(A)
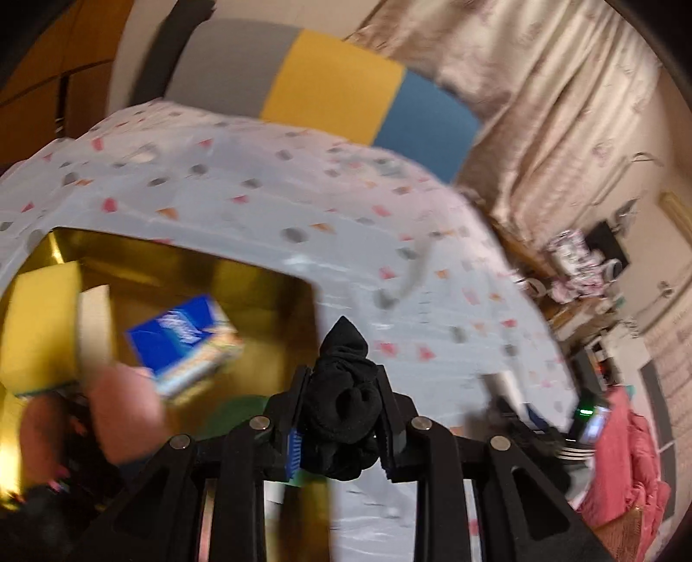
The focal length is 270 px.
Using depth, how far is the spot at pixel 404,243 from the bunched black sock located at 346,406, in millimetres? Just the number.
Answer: 423
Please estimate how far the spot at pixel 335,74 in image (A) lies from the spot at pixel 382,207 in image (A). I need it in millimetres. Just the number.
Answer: 545
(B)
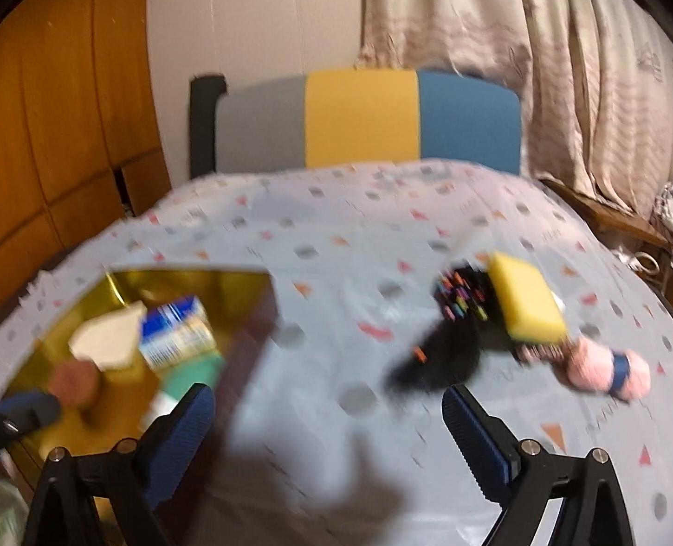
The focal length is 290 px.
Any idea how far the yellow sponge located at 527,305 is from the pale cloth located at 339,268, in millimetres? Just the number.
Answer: 232
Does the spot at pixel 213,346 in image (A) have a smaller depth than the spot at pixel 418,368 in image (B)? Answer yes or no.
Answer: yes
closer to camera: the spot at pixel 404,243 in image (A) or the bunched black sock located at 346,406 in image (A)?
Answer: bunched black sock located at 346,406 in image (A)
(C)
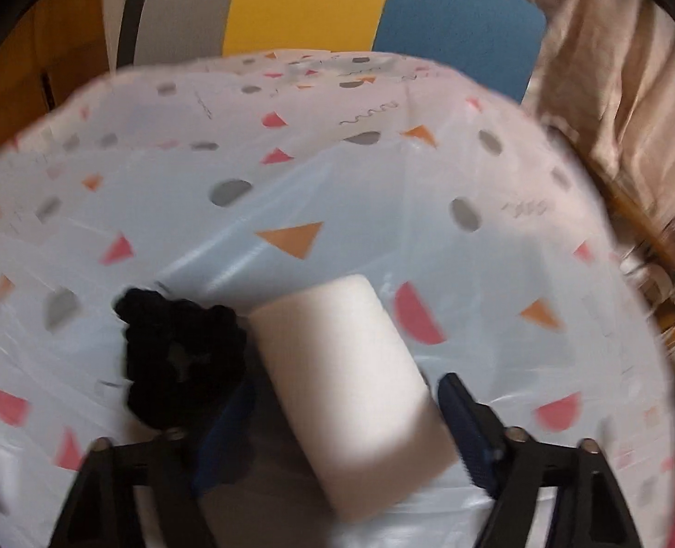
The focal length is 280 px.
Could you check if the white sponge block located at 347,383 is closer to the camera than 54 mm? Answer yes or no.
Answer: no
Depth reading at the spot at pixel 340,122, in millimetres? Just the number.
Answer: 244
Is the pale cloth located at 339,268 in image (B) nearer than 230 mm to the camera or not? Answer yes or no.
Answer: no
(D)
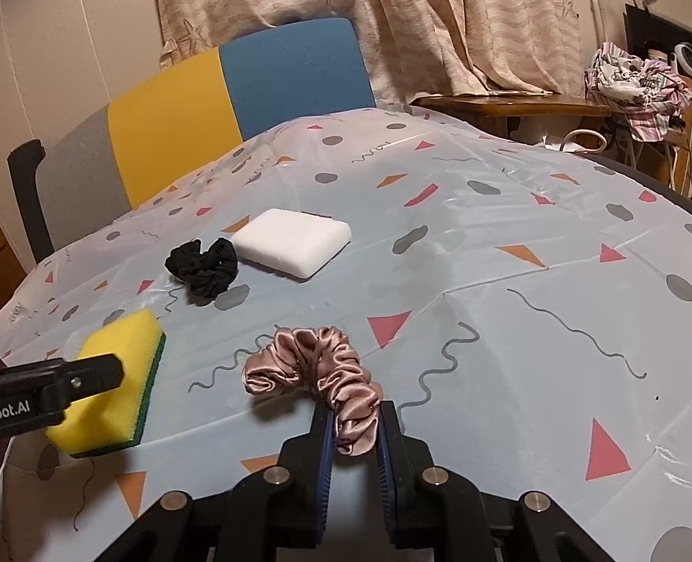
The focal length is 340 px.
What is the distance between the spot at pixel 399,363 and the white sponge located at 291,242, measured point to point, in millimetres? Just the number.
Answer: 138
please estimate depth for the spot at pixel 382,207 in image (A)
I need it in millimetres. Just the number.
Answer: 532
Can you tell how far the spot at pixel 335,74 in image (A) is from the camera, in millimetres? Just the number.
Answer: 621
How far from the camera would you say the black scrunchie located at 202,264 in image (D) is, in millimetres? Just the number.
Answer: 249
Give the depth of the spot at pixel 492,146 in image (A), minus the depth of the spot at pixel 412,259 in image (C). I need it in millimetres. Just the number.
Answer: 728
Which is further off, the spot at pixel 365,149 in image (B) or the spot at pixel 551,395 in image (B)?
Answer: spot at pixel 365,149 in image (B)
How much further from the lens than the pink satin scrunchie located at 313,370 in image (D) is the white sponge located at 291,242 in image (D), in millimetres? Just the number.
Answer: 131
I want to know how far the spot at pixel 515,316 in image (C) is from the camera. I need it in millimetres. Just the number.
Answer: 152
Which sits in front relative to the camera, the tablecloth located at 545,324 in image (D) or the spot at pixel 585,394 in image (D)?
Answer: spot at pixel 585,394 in image (D)
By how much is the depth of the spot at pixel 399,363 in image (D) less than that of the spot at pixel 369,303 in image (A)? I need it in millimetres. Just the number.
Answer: 160
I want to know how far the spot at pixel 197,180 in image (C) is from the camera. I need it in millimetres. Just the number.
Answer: 190
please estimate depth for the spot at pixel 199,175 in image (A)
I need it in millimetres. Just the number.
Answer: 344
